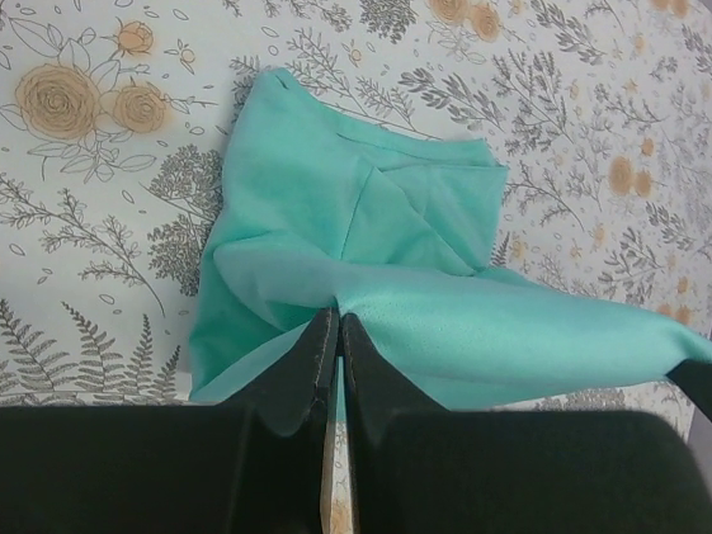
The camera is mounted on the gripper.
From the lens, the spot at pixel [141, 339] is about 0.288 m away.
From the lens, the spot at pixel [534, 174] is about 0.445 m away.
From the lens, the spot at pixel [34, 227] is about 0.257 m away.
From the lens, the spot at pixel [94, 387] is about 0.277 m away.
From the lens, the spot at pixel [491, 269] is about 0.415 m away.
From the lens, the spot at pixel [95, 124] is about 0.268 m away.
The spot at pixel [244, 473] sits 0.034 m from the camera.
